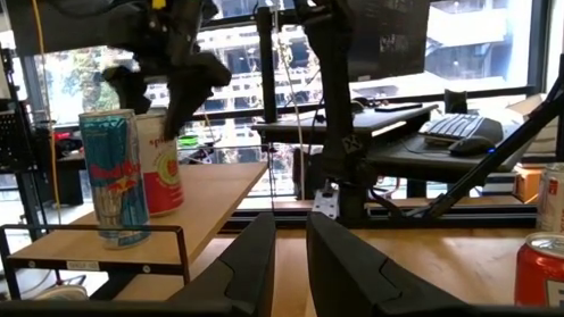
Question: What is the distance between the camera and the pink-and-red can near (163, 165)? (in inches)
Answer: Depth: 16.7in.

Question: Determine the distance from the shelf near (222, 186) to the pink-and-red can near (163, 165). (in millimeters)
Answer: It's about 143mm.

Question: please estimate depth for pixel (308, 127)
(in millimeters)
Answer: It's 1188mm away.

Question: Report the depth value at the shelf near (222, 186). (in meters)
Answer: 0.553m from the camera.

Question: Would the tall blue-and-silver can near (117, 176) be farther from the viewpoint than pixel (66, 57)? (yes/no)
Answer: No

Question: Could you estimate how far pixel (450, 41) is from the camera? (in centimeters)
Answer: I'd say 321.4cm.

